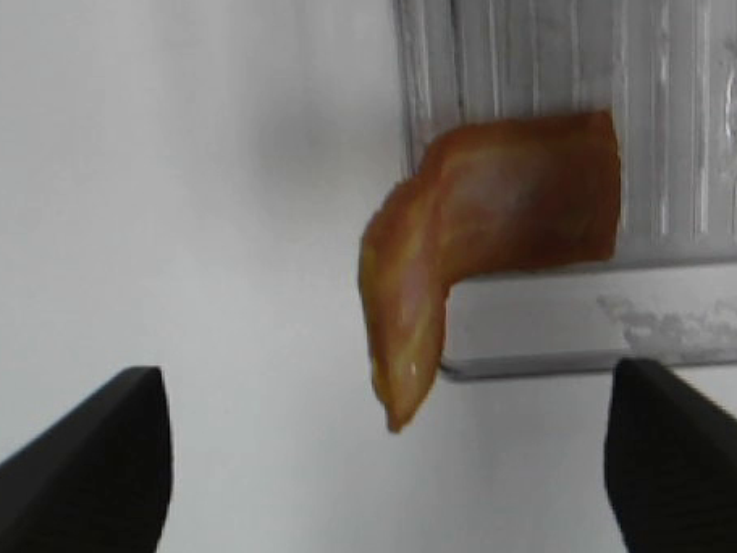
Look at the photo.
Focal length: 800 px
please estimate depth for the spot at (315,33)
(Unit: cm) Depth: 21.4 cm.
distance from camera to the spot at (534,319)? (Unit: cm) Close to 23.9 cm.
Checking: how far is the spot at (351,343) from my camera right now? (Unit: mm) Roughly 242 mm from the viewpoint.
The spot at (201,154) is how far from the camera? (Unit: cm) The spot at (201,154) sits about 22.5 cm away.
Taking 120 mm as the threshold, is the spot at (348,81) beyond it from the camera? yes
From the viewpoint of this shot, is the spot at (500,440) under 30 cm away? yes
